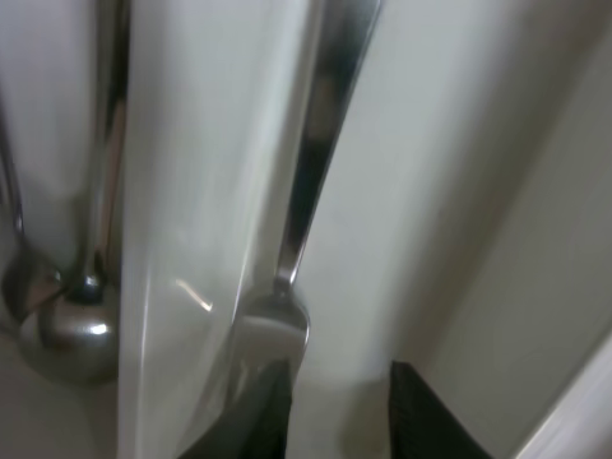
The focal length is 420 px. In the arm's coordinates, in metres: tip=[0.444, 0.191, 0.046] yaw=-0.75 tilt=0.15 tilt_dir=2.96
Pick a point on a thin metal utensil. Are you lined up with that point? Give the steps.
Thin metal utensil: at (9, 278)
Going straight down, the gripper lands at: (353, 268)
Offset right in the image ≈ -0.114 m
Offset up in the image ≈ -0.005 m
Image right, in the arm's axes = (cos(yaw), sin(yaw)) = (cos(-0.75), sin(-0.75)) = (0.732, -0.682)
Image up, in the arm's axes = (-sin(yaw), cos(yaw)) = (0.682, 0.732)
Move = offset right * image right + offset up * image up = -0.114 * (0.732, -0.682) + (-0.005) * (0.682, 0.732) = (-0.087, 0.074) m
Target = tip + move = (0.444, 0.191) + (-0.087, 0.074) = (0.357, 0.265) m
Distance to move = sqrt((-0.087)^2 + 0.074^2) = 0.114 m
Lined up (within 0.02 m)? 0.114 >= 0.02, so no
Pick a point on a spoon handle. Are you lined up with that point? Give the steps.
Spoon handle: at (343, 37)
Going straight down, the gripper lands at: (353, 268)
Offset right in the image ≈ -0.005 m
Offset up in the image ≈ 0.068 m
Image right, in the arm's axes = (cos(yaw), sin(yaw)) = (cos(-0.75), sin(-0.75)) = (0.732, -0.682)
Image up, in the arm's axes = (-sin(yaw), cos(yaw)) = (0.682, 0.732)
Move = offset right * image right + offset up * image up = -0.005 * (0.732, -0.682) + 0.068 * (0.682, 0.732) = (0.043, 0.053) m
Target = tip + move = (0.444, 0.191) + (0.043, 0.053) = (0.487, 0.244) m
Distance to move = sqrt(0.043^2 + 0.053^2) = 0.068 m
Lined up (within 0.02 m)? 0.068 >= 0.02, so no
